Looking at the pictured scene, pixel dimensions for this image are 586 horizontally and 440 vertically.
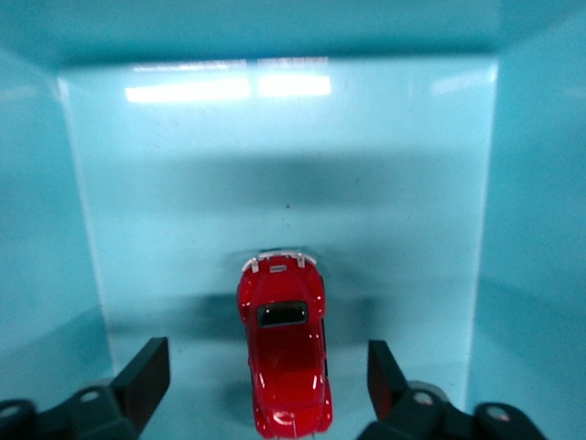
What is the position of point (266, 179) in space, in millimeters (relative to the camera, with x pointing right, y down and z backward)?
(-15, -23, -191)

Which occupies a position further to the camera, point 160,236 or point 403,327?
point 403,327

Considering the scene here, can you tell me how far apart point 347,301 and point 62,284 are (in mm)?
150

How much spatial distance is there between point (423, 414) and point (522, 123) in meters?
0.143

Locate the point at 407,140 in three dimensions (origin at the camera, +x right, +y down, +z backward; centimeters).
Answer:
(6.1, -4.4, -19.1)

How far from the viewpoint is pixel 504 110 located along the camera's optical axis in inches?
7.08

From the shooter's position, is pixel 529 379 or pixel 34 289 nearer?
pixel 34 289

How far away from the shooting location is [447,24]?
140 millimetres

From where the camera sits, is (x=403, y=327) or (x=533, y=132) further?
(x=403, y=327)

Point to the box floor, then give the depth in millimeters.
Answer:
[275,165], 189 millimeters

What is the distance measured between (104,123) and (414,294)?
0.641 ft

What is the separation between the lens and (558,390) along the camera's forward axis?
156 mm

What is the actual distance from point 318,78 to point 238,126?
0.047 metres

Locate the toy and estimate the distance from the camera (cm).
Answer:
(267, 359), 16.9 cm

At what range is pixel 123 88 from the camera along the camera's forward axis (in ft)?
0.573

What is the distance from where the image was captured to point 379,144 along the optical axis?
0.625 feet

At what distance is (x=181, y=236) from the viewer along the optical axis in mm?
195

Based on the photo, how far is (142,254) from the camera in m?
0.196

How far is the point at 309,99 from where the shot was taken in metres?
0.182
